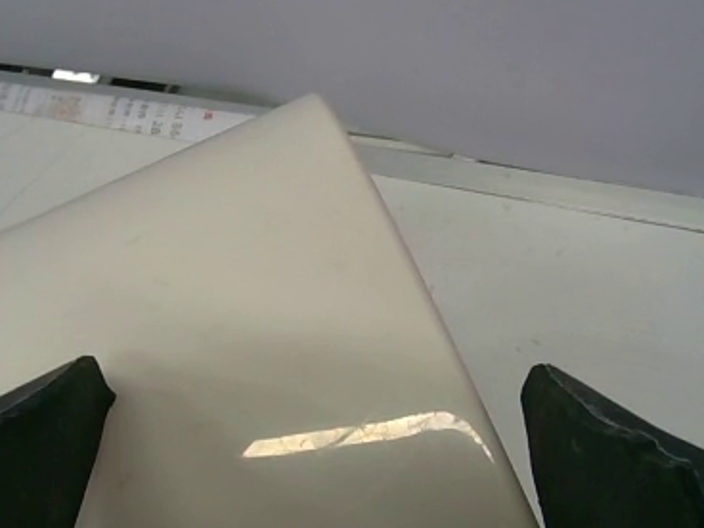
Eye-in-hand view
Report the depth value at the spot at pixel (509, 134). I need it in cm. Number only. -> 45.1
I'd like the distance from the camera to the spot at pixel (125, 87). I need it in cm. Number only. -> 55.1
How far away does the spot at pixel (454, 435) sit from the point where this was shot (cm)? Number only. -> 13.4
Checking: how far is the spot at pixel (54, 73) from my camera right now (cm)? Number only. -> 57.4
